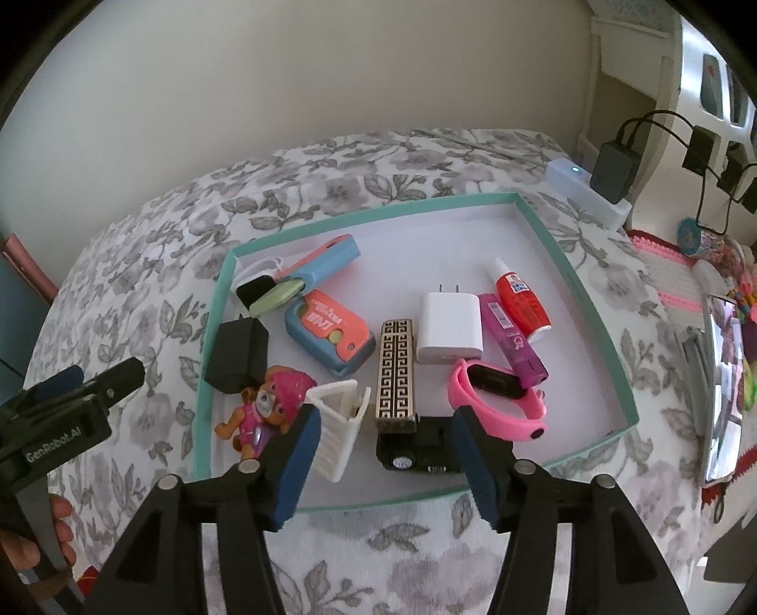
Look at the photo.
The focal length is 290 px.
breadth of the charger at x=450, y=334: 4.0 centimetres
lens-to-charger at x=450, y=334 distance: 17.7 centimetres
